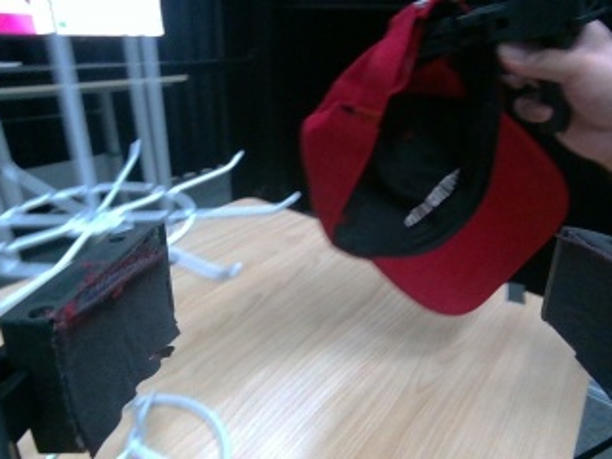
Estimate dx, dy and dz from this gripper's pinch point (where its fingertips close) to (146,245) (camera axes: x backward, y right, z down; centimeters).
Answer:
(3.0, -4.5, -0.4)

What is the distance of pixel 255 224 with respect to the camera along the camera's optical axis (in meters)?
0.702

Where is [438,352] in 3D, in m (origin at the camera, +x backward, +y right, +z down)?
(-0.429, 0.139, 0.129)

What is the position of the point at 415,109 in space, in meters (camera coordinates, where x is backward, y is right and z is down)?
(-0.368, 0.099, -0.107)

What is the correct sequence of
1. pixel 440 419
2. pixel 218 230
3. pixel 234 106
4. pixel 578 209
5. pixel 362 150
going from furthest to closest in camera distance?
pixel 234 106 → pixel 578 209 → pixel 218 230 → pixel 440 419 → pixel 362 150

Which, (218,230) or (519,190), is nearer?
(519,190)

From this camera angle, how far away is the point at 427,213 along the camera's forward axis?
375mm

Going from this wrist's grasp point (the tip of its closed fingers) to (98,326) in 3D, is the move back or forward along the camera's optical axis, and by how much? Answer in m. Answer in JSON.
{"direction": "back", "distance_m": 0.045}

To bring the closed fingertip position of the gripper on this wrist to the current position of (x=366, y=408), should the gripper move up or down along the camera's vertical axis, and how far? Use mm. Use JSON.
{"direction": "down", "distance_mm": 150}

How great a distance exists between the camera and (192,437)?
0.336 meters

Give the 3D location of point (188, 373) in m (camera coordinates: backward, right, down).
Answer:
(-0.397, -0.111, 0.137)

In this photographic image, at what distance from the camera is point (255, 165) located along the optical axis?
5.649ft

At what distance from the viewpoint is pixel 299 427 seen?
0.346 meters

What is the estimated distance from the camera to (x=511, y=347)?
0.438 metres

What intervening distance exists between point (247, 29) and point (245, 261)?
1211 millimetres

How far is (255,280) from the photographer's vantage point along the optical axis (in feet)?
1.797

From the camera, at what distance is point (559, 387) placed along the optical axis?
0.386 metres

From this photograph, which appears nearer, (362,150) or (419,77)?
(362,150)

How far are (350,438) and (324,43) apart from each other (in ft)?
4.956

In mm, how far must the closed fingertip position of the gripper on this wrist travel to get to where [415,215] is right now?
278

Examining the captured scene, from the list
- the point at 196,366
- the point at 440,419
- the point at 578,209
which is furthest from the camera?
the point at 578,209

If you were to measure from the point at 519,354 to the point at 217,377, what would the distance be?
12.16 inches

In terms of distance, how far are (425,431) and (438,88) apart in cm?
29.3

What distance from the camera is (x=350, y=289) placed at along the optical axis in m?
0.534

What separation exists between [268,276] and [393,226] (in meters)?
0.233

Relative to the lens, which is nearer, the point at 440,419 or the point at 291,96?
the point at 440,419

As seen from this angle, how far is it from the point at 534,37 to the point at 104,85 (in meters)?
1.243
